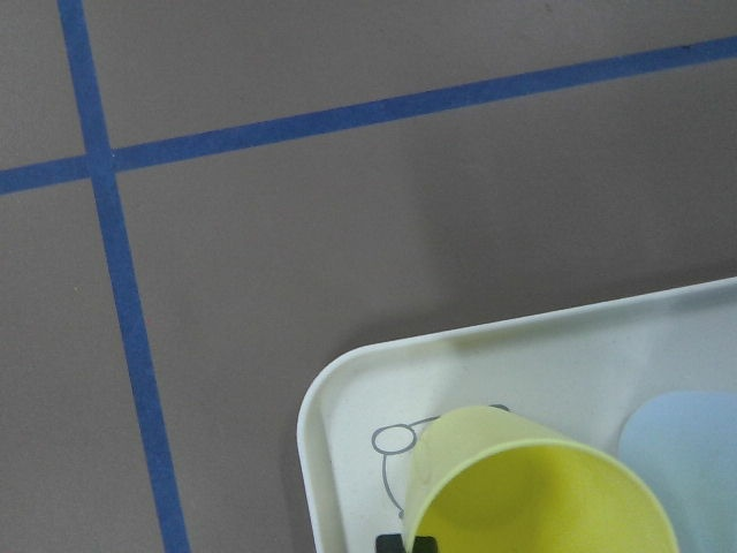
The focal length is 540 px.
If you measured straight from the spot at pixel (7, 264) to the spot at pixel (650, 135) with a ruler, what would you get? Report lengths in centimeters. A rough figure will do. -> They're about 28 cm apart.
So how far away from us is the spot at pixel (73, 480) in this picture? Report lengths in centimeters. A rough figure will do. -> I'd say 22 cm.
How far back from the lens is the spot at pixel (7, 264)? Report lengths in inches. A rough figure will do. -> 9 in, roughly.
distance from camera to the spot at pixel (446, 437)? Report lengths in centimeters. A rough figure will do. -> 21 cm or so.
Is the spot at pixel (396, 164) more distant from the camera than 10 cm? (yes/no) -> yes
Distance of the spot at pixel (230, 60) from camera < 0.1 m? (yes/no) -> no
